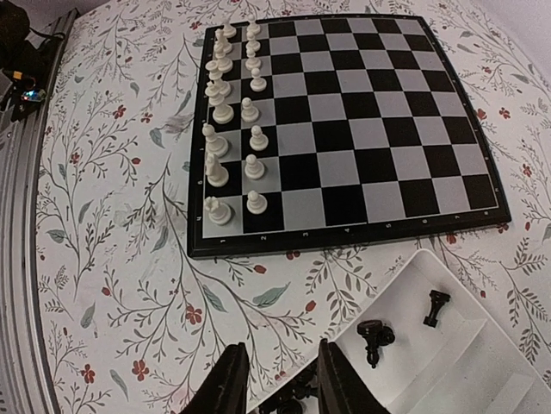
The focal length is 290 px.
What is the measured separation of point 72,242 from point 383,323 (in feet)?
0.989

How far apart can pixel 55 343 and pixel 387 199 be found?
0.345 metres

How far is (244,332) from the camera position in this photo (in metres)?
0.213

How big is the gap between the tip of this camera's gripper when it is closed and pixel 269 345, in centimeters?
12.7

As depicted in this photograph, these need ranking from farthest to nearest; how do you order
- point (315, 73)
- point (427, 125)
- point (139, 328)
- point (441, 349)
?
point (315, 73) > point (427, 125) > point (139, 328) > point (441, 349)

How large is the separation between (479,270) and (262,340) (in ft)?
0.634

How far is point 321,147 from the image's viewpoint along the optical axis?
0.794ft

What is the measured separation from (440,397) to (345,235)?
0.525 feet

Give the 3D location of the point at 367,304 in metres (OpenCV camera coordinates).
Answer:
(0.069, 0.077, 0.210)

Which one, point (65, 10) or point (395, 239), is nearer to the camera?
point (395, 239)

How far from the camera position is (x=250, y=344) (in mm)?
209

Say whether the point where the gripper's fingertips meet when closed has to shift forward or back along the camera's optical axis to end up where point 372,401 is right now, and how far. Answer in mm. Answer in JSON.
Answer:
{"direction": "back", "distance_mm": 37}

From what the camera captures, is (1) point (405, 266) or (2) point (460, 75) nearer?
(1) point (405, 266)

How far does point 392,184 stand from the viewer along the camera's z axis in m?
0.226

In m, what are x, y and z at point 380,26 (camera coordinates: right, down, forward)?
(0.124, -0.214, 0.293)

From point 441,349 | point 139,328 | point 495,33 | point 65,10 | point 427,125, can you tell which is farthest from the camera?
point 65,10

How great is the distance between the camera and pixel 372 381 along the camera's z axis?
0.190 metres

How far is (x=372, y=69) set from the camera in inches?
10.59

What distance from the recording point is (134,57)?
1.105 ft

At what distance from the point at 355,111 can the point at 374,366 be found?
0.215m

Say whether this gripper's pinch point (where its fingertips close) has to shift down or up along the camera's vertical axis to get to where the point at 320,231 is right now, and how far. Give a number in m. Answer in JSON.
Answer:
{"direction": "up", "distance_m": 0.033}

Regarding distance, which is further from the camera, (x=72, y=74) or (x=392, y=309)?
(x=72, y=74)

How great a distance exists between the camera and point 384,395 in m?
0.185

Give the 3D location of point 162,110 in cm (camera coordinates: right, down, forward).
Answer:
(-12.6, -10.3, 29.5)

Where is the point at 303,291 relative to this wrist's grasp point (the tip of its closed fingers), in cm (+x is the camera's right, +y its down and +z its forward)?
(1.9, 1.4, 12.7)

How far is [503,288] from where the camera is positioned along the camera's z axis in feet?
0.657

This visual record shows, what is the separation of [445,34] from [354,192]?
29.0 cm
